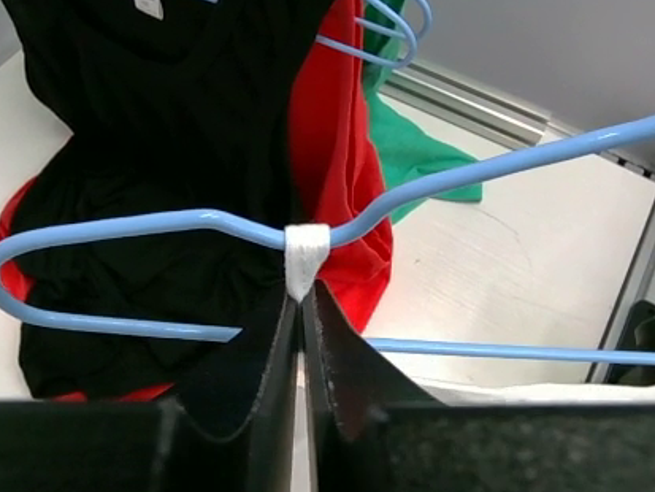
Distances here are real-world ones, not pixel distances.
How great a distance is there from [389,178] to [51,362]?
0.356m

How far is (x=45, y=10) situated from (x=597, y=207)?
551 mm

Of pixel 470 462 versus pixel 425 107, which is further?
pixel 425 107

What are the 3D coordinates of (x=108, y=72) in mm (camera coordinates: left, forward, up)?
(168, 467, 134)

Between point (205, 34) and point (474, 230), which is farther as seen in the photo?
point (474, 230)

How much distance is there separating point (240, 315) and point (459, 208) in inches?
10.23

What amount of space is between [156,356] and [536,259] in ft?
1.229

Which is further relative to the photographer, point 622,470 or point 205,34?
point 205,34

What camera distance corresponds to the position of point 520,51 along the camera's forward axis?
0.667m

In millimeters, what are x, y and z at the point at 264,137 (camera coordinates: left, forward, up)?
(44, 430, 76)

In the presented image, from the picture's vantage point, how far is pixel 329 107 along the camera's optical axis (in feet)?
1.311

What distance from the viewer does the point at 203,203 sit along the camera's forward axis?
558 mm

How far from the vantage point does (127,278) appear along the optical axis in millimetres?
515

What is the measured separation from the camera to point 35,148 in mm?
646

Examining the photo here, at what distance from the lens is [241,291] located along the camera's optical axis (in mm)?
525

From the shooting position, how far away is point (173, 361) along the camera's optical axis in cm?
51.5

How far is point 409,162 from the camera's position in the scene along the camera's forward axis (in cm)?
63.6

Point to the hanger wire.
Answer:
(111, 224)
